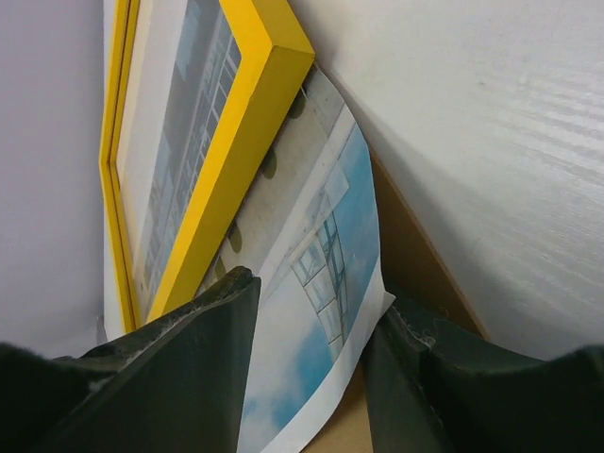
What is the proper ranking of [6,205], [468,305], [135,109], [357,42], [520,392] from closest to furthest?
[520,392] < [468,305] < [357,42] < [135,109] < [6,205]

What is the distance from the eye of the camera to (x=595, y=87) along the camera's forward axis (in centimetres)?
8.5

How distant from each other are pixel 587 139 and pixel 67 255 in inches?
33.80

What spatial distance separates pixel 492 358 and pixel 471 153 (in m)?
0.062

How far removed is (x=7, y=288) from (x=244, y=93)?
789 mm

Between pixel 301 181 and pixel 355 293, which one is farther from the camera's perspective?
pixel 301 181

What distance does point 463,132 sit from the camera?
0.113m

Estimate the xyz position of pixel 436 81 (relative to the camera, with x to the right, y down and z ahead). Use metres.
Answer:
(0.040, -0.043, 0.119)

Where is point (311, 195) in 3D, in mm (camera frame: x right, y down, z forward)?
(4, -13, 171)

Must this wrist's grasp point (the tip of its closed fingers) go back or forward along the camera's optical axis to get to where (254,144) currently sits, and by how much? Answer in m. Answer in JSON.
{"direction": "forward", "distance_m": 0.041}

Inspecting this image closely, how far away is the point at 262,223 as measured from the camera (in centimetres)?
21.0

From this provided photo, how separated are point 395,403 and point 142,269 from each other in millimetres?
448

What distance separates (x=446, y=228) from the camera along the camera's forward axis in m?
0.120

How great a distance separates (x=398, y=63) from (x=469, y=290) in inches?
2.93

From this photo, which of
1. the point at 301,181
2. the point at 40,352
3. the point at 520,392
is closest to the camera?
the point at 520,392

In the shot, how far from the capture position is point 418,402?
6.7cm

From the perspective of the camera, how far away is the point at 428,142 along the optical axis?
12.3cm

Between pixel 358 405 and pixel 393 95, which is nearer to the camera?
pixel 393 95

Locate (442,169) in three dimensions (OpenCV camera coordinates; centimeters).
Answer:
(4.2, -1.7, 12.0)

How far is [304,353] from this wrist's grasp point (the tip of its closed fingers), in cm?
5.2

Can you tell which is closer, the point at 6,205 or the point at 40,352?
the point at 6,205

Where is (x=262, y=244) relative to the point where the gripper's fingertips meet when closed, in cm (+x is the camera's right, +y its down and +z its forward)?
(-2.1, -0.9, 6.2)

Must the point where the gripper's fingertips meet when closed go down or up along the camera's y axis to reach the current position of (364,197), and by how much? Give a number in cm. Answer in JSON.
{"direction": "up", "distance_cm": 2.8}

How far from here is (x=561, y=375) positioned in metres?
0.034

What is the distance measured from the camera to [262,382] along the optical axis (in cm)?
22.1

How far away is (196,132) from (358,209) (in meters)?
0.183

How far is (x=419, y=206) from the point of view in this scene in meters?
0.128
